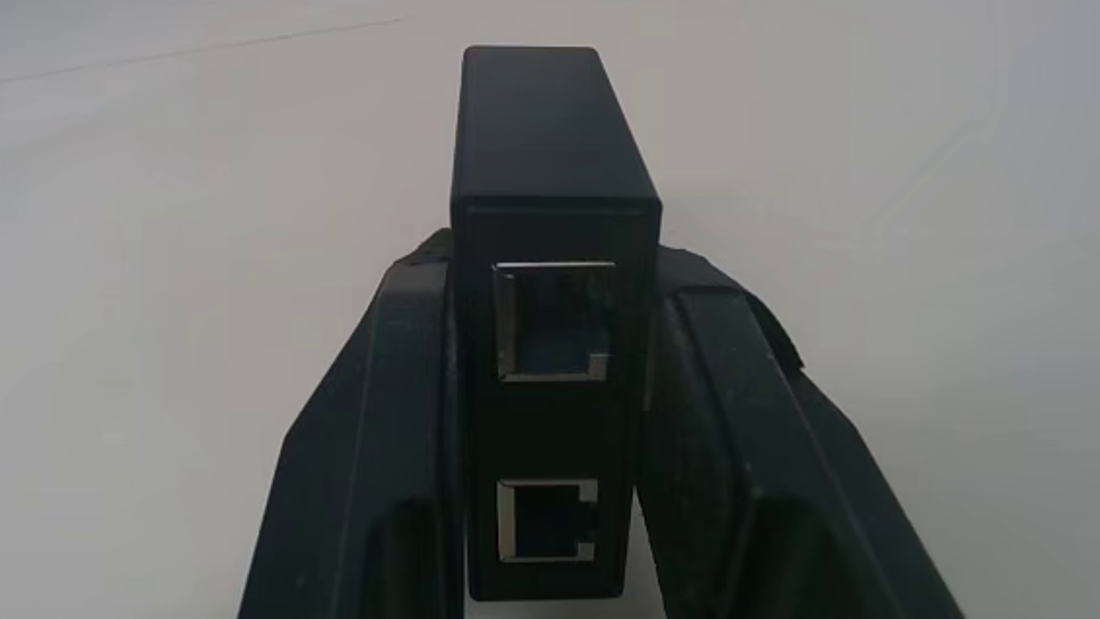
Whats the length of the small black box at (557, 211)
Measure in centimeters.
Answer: 7.1
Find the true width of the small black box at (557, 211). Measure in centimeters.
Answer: 1.9
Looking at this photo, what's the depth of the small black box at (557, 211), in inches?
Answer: 2.8
